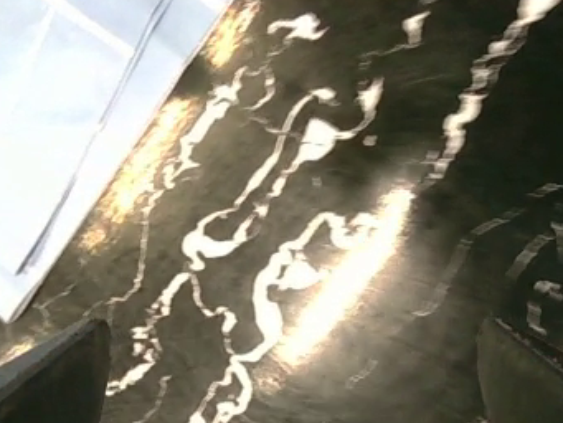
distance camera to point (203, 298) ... 12.4 in.
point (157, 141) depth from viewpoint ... 12.1 in.
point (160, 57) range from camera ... 11.8 in.
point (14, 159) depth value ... 13.0 in.
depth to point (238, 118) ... 11.7 in.
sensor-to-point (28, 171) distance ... 13.0 in.
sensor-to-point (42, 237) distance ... 13.2 in.
